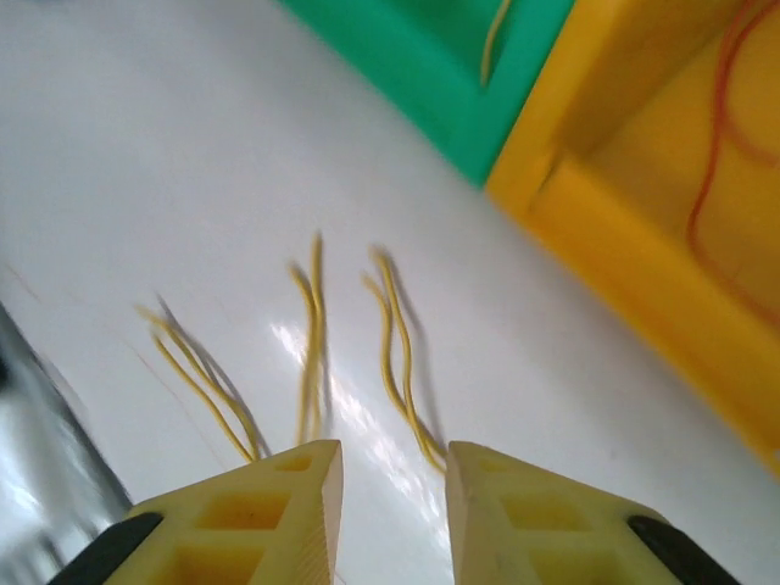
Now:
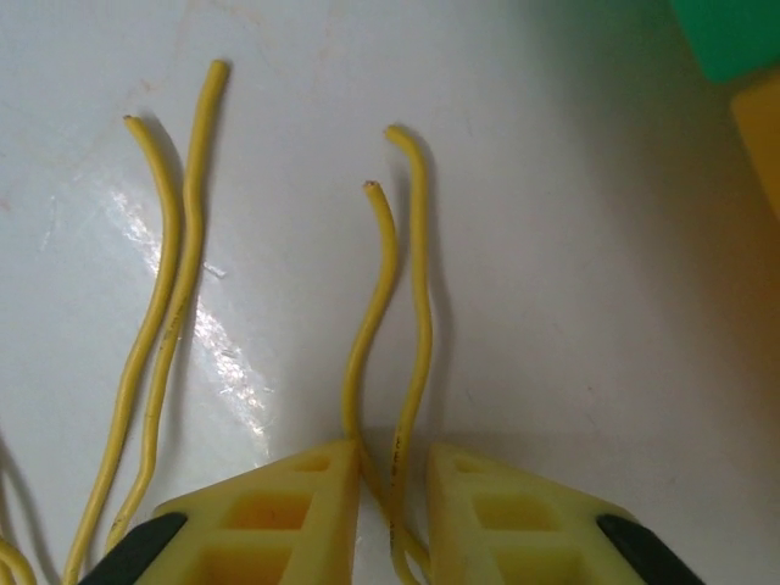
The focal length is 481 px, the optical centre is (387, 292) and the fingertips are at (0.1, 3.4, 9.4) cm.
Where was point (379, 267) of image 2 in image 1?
[381, 313]
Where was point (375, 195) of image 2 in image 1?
[367, 280]
